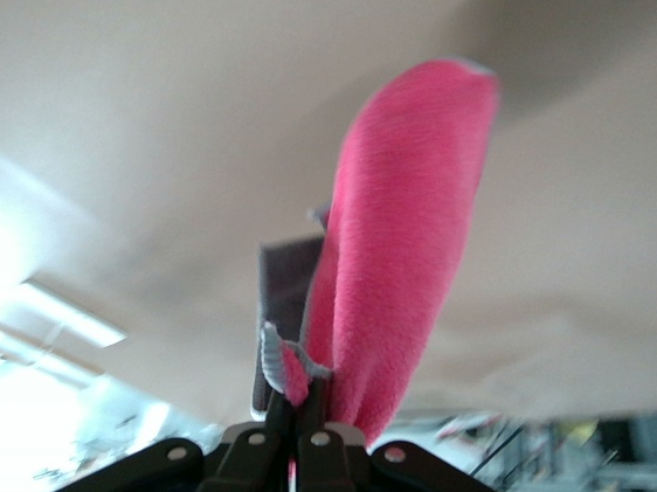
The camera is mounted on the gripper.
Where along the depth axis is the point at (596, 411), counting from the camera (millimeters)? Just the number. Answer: 773
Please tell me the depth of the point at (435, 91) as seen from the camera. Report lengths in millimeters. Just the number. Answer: 268
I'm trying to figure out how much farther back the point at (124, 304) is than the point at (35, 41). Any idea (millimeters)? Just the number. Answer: 455
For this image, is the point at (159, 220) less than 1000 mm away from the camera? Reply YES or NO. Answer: YES
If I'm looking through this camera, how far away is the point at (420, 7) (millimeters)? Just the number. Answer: 340
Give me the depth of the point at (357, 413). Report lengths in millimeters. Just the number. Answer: 207
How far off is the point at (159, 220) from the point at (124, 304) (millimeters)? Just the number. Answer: 346
